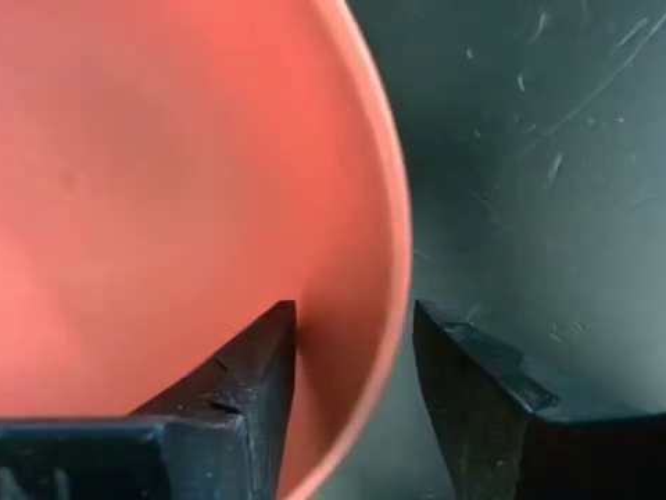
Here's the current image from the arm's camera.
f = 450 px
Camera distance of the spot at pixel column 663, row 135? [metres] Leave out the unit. 0.127
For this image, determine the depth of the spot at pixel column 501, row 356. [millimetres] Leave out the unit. 77
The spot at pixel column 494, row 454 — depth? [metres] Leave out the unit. 0.069
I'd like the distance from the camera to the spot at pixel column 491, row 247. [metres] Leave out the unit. 0.137
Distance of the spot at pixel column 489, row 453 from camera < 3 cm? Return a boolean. false
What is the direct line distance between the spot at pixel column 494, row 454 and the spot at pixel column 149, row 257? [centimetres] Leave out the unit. 9.9
